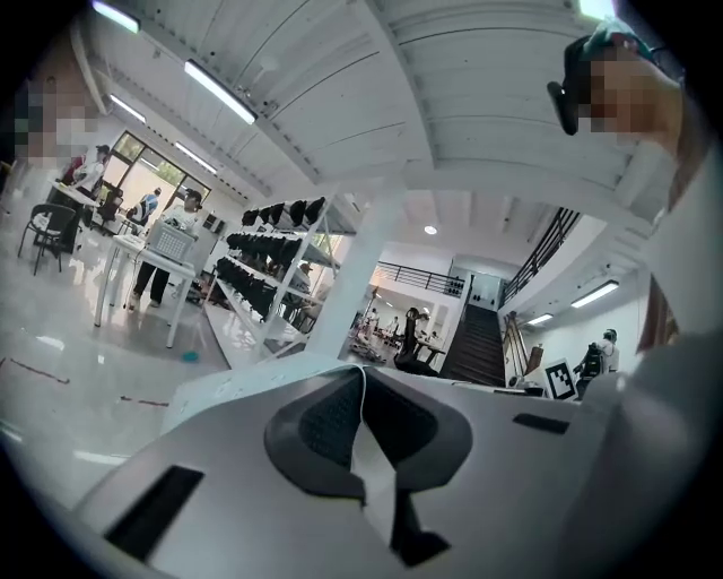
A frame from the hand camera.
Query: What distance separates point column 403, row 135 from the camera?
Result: About 148 cm.
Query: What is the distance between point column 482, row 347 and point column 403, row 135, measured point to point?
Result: About 474 cm.
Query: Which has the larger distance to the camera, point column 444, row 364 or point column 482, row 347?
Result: Point column 482, row 347.
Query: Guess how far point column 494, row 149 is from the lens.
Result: About 116 cm.
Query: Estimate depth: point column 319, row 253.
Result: About 161 cm.
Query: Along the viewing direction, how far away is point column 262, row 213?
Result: About 188 cm.
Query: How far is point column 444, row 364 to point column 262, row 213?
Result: About 354 cm.
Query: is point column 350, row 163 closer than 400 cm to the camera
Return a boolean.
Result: True
